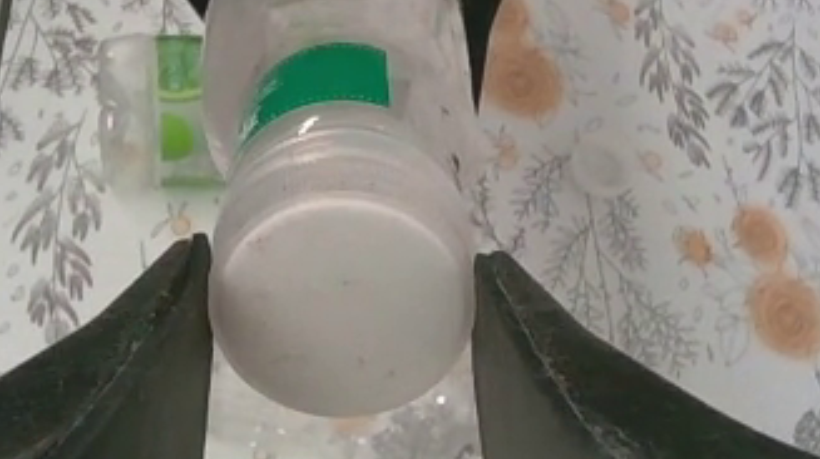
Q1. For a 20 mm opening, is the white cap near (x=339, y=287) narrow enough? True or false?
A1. False

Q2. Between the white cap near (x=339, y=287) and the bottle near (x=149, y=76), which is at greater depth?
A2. bottle

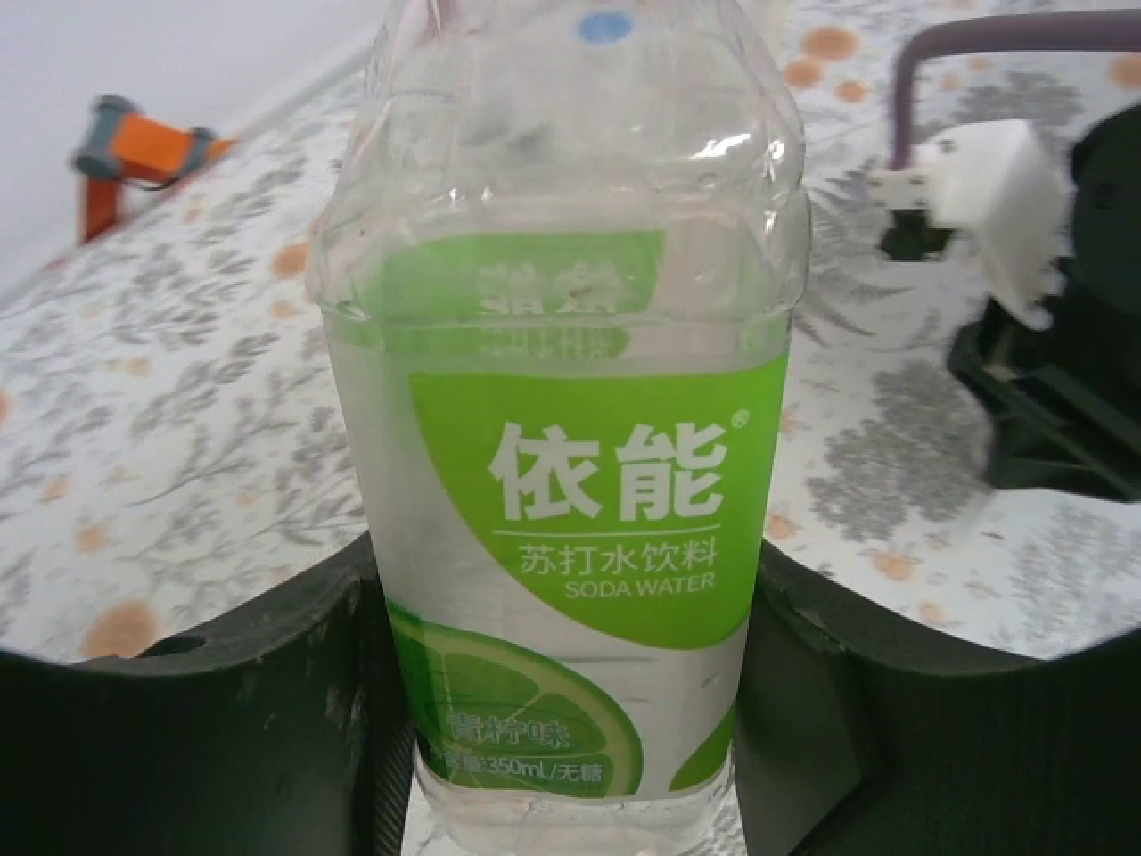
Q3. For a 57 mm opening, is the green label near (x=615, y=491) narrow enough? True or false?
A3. True

